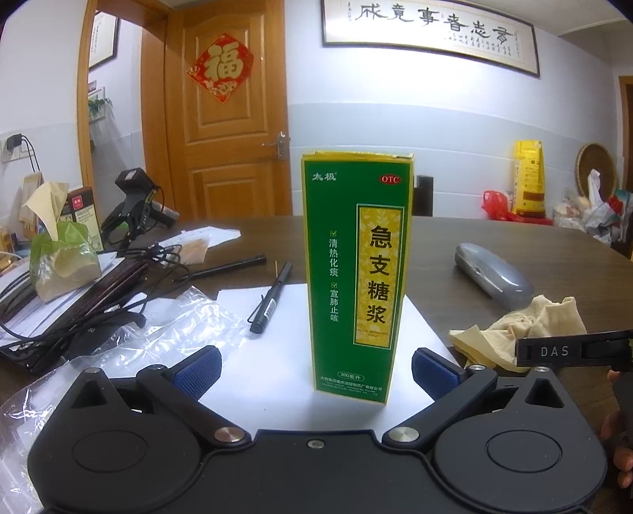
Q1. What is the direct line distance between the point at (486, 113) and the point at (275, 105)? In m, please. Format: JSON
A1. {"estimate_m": 1.37}

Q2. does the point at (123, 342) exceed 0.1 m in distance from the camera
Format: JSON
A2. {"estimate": true}

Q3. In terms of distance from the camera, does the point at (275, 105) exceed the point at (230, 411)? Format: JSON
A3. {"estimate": true}

